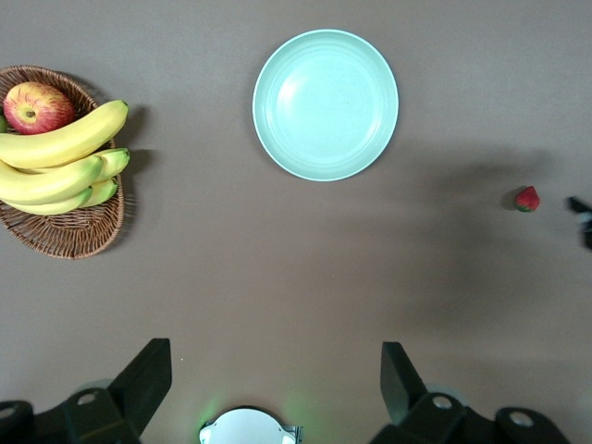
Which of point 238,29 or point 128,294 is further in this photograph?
point 128,294

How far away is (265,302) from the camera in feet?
2.021

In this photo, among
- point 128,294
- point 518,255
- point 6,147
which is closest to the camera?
point 6,147

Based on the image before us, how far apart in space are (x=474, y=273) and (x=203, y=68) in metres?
0.526

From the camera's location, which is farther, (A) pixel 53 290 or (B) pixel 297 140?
(A) pixel 53 290

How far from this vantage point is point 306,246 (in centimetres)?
58.1

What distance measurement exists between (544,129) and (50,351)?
2.990 feet

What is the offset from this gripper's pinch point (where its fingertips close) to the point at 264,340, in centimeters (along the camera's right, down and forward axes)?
(-5.2, 14.3, 47.7)

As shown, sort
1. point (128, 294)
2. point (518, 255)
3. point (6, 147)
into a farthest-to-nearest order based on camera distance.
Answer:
point (128, 294), point (518, 255), point (6, 147)

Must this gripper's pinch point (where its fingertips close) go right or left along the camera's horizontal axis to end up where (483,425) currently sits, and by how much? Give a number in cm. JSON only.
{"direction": "right", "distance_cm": 6.3}

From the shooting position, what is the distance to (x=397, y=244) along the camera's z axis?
0.576 metres

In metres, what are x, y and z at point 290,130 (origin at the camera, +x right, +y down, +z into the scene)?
(-0.012, -0.138, 0.519)

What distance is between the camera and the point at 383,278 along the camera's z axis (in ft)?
1.957

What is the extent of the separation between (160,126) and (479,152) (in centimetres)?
47.2

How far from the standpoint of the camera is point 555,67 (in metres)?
0.488

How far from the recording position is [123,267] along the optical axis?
0.602 m

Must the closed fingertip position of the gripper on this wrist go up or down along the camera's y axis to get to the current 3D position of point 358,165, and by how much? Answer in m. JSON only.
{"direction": "up", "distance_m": 0.150}

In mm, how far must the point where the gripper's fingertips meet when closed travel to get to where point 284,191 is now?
405

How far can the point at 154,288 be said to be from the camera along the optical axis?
61.3 centimetres

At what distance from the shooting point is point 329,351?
2.115 feet

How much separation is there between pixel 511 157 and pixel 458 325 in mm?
292

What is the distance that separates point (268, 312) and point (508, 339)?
16.74 inches

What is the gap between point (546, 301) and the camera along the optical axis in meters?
0.602

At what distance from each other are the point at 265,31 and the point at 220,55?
0.229 feet

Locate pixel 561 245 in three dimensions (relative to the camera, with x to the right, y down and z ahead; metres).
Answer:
(0.421, 0.031, 0.571)

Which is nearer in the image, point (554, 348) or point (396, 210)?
point (396, 210)

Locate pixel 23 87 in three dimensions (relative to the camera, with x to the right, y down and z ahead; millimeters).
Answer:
(-346, -174, 448)
